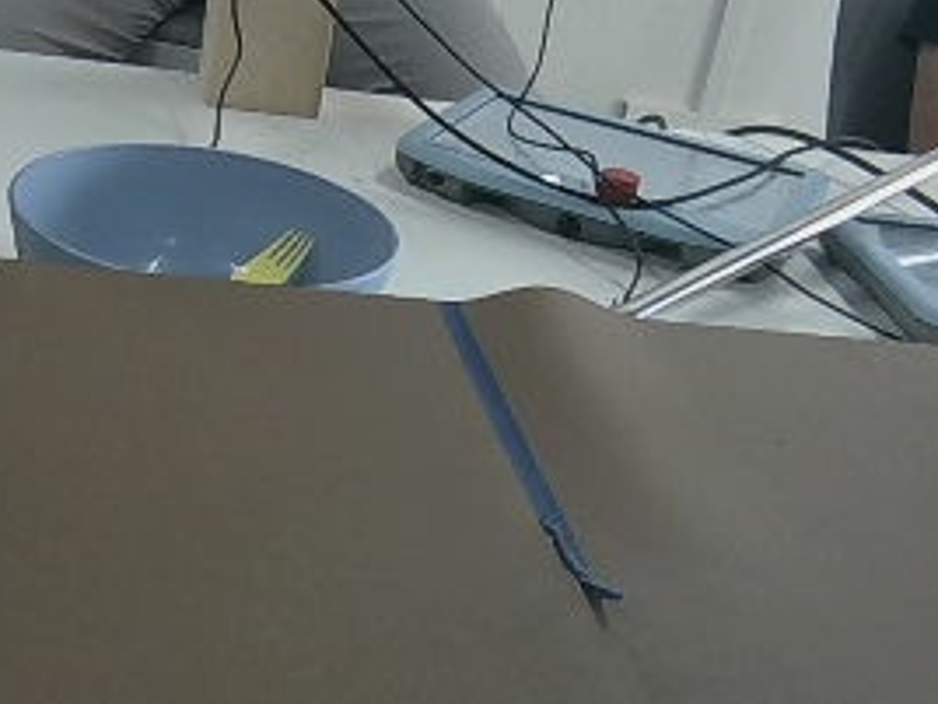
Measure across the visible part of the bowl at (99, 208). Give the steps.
True size: about 19.5 cm
Edges: (11, 194), (394, 230)
Size in the image = sqrt((394 - 11)^2 + (230 - 194)^2) = 385 px
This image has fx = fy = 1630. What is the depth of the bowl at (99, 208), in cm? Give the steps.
Depth = focal length * true size / size in the image = 1630 * 19.5 / 385 = 82.6 cm
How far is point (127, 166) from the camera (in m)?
0.873
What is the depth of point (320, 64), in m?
1.279
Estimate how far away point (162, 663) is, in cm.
47.4
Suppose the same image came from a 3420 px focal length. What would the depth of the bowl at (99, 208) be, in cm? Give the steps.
Depth = focal length * true size / size in the image = 3420 * 19.5 / 385 = 173.2 cm
